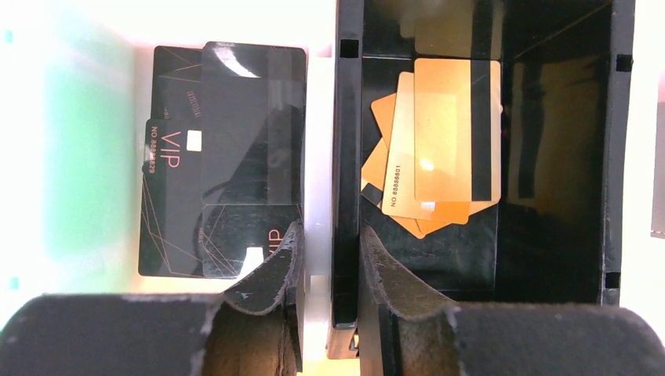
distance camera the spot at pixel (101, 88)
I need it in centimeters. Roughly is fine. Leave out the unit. 20
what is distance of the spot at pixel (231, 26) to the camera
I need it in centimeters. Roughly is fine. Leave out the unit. 21
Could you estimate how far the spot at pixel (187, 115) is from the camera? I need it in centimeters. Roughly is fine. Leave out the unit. 22
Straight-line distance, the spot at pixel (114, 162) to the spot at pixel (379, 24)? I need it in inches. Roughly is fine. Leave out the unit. 7
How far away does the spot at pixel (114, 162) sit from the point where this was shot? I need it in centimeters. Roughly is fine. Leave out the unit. 21
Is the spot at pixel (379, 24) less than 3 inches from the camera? no
